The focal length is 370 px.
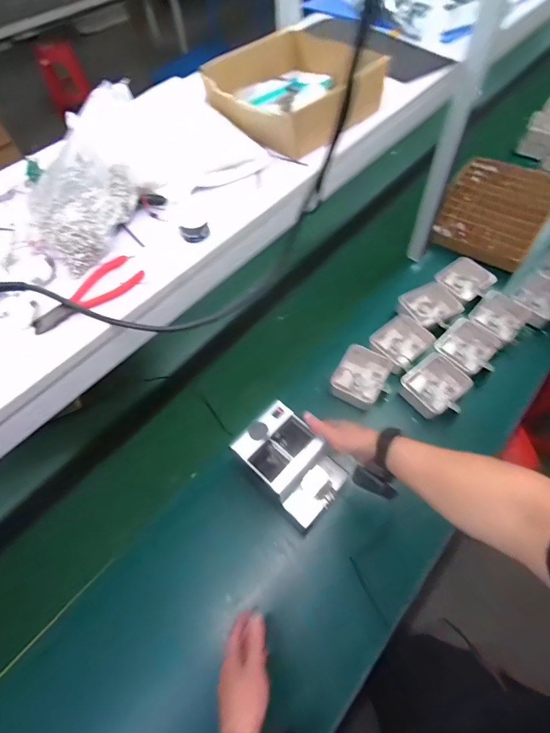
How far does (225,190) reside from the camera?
0.513m

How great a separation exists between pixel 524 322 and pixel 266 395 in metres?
0.641

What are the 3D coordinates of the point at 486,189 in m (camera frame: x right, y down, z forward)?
(0.641, -0.538, 1.135)

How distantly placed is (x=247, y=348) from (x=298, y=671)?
67.9 centimetres

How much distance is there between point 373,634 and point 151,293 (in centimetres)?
77.2

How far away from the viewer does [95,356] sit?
0.470m

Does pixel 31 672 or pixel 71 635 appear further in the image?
pixel 71 635

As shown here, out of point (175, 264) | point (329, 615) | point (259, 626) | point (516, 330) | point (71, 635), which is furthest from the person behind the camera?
point (71, 635)

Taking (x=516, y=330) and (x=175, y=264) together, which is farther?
(x=516, y=330)

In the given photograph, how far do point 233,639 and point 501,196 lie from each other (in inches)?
50.31

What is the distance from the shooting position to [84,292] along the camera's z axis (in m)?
0.422

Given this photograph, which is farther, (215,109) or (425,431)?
(425,431)

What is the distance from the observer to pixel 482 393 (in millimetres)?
850

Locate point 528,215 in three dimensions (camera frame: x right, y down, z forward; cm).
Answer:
(71.1, -42.5, 105.2)

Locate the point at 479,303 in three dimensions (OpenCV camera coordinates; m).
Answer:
(0.508, -0.158, 0.933)

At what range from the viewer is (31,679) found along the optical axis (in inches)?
35.59

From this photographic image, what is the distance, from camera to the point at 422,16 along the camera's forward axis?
72.0cm

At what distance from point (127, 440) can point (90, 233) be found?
0.504 metres

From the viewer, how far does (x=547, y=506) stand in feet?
1.206

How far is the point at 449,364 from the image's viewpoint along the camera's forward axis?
2.677 feet

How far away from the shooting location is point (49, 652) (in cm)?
94.7

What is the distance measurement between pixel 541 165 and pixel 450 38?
28.12 inches

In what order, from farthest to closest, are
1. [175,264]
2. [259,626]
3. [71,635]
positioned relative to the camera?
[71,635] > [259,626] > [175,264]
